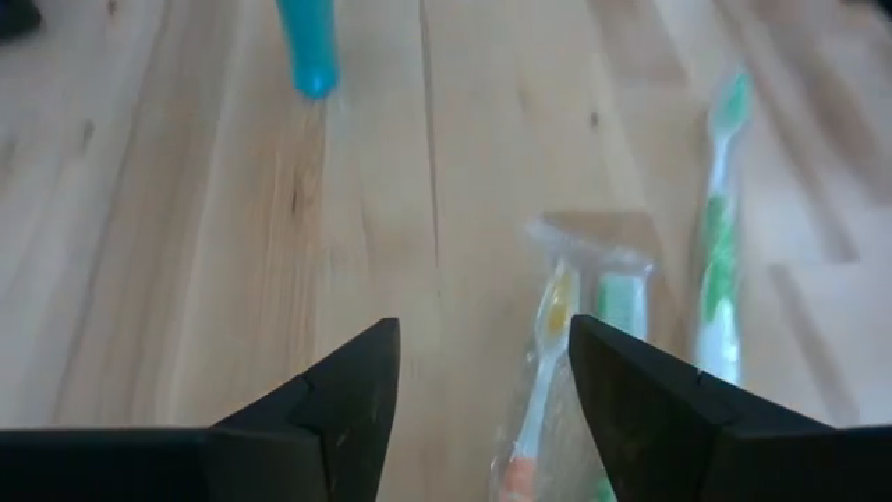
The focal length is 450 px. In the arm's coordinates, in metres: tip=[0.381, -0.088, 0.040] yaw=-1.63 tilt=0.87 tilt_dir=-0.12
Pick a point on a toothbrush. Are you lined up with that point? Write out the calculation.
Toothbrush: pixel (559, 306)
Where the gripper would land, going straight down: (469, 382)
Offset right in the image ≈ 0.034 m
Offset up in the image ≈ 0.028 m
Image right, in the arm's axes = (cos(yaw), sin(yaw)) = (cos(-1.63), sin(-1.63)) = (-0.059, -0.998)
Image up, in the arm's axes = (-sin(yaw), cos(yaw)) = (0.998, -0.059)
Move = offset right × image right + offset up × image up = 0.034 × (-0.059, -0.998) + 0.028 × (0.998, -0.059) = (0.026, -0.036) m
New position = tip + move = (0.381, -0.088) + (0.026, -0.036) = (0.407, -0.124) m
Length of the move = √(0.026² + (-0.036)²) = 0.044 m
Lined up (within 0.02 m)? 0.044 ≥ 0.02, so no
